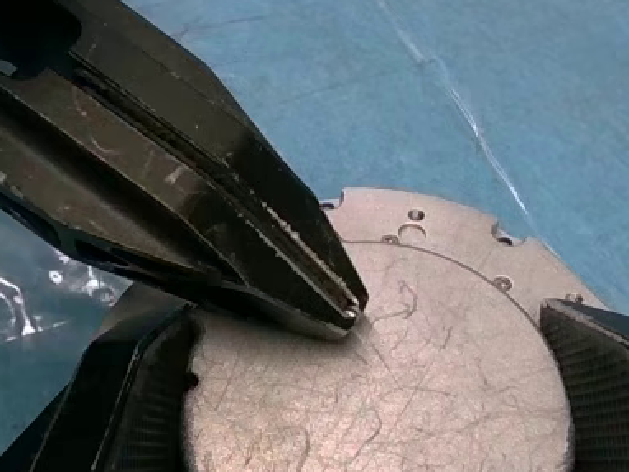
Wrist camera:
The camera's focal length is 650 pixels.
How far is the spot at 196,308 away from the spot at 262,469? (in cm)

2.7 cm

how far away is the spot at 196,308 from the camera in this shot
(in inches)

3.8 in

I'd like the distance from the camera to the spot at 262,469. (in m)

0.081 m

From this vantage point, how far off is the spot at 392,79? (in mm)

201 mm

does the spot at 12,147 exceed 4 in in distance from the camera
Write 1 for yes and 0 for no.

0

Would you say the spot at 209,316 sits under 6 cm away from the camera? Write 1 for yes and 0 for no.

0

